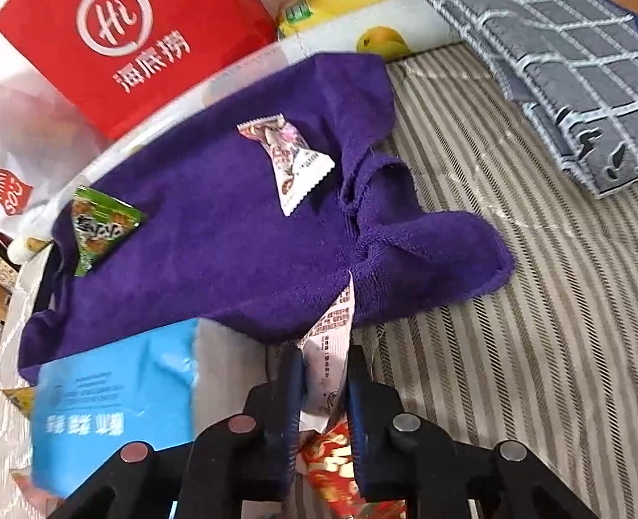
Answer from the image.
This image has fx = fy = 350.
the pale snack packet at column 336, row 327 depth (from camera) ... 12 cm
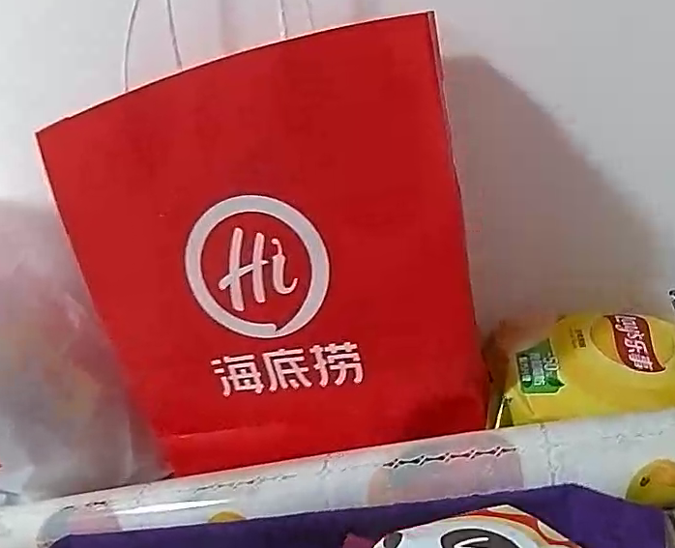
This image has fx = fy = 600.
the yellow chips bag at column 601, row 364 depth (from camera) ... 35 cm
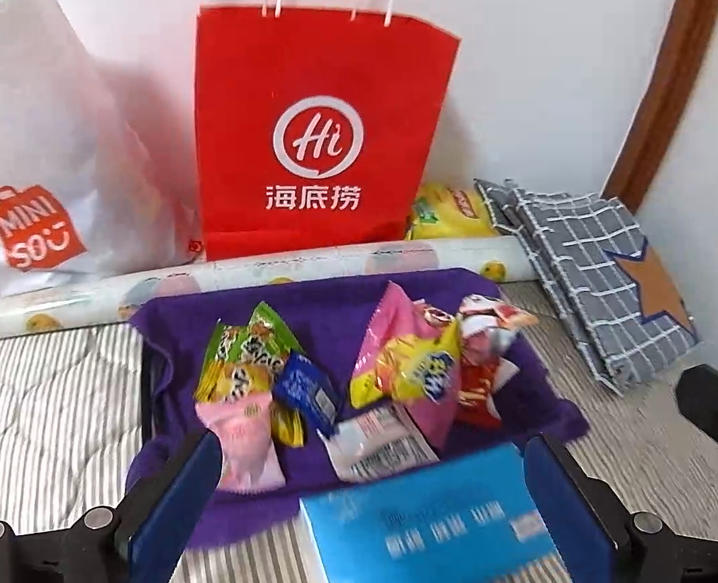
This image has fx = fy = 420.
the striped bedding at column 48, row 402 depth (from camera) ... 29 cm
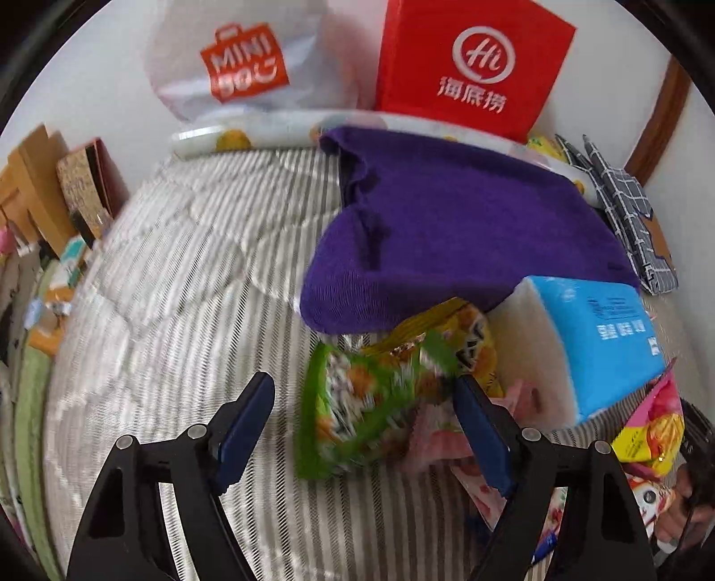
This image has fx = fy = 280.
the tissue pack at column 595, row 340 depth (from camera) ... 11 cm
